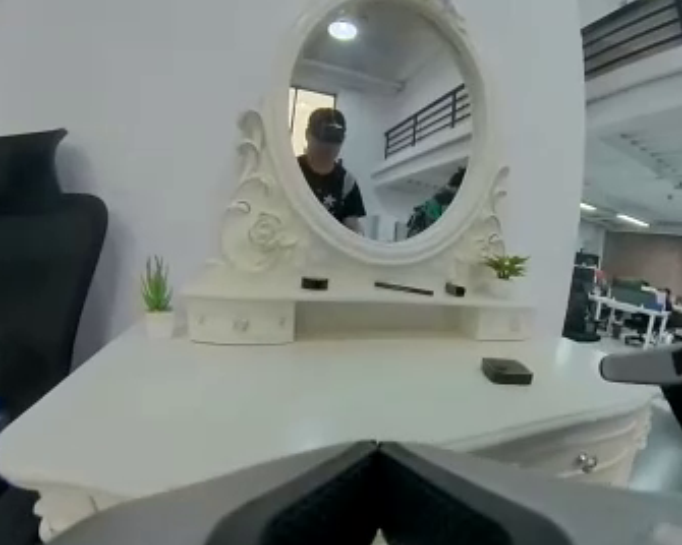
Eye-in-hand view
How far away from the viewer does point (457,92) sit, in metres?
That's 0.685 metres.

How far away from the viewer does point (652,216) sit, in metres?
That's 3.383 metres.

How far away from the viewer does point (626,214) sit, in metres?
That's 3.483 metres.

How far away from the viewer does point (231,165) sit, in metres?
That's 0.613 metres.

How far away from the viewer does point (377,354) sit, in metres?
That's 0.497 metres.

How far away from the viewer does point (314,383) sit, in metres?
That's 0.378 metres.

